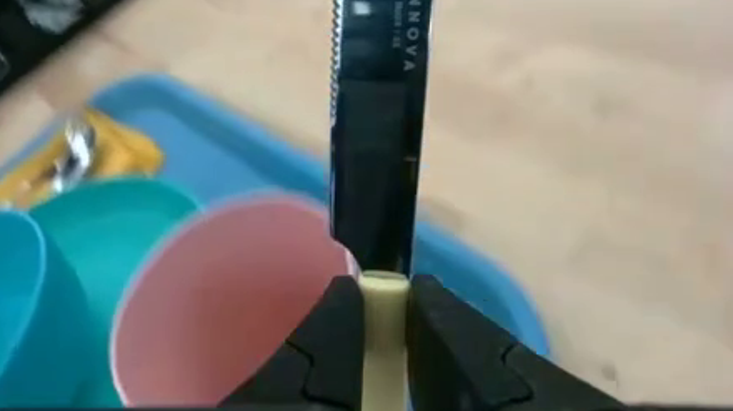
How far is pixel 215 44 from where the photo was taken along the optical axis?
1.674 ft

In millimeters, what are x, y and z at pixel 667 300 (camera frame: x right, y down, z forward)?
(125, 40, 233)

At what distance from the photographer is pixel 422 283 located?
0.099 meters

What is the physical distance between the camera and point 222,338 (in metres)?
0.200

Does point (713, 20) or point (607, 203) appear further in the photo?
point (713, 20)

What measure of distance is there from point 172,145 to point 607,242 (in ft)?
1.036

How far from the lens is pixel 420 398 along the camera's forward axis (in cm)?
8.5

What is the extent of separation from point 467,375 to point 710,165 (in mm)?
256

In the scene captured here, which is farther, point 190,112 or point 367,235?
point 190,112

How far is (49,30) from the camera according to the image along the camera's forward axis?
0.592m

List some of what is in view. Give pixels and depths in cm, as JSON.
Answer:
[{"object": "knife", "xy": [377, 85], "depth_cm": 8.4}]

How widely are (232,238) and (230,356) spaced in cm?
4.8

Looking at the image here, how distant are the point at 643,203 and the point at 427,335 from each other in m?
0.224

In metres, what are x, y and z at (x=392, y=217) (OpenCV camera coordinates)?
(0.004, 0.002, 0.091)

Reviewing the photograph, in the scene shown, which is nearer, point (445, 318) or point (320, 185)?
point (445, 318)

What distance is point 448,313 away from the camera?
8.5cm

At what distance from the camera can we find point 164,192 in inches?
13.01

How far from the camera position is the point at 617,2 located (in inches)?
14.48
